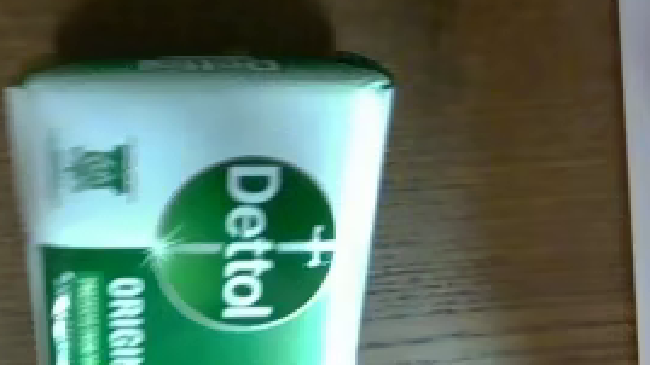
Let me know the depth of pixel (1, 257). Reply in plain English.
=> From where the picture was taken, pixel (1, 257) is about 14 centimetres away.
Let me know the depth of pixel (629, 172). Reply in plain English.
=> From where the picture was taken, pixel (629, 172) is about 16 centimetres away.
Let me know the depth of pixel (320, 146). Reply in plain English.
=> From where the picture was taken, pixel (320, 146) is about 11 centimetres away.
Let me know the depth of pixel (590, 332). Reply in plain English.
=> From where the picture was taken, pixel (590, 332) is about 17 centimetres away.
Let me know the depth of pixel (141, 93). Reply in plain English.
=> From where the picture was taken, pixel (141, 93) is about 11 centimetres away.
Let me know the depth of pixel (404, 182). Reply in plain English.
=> From where the picture was taken, pixel (404, 182) is about 15 centimetres away.
